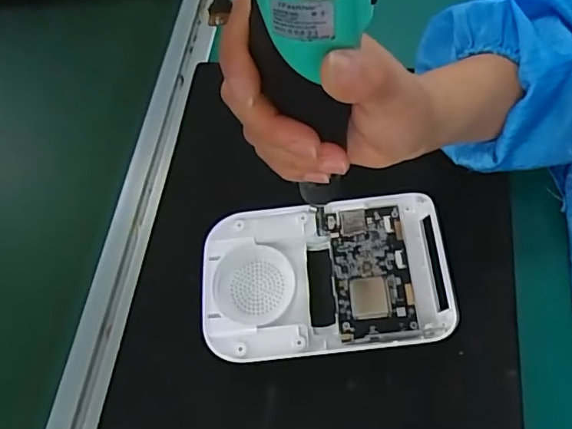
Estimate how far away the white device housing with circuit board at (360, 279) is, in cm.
34.3
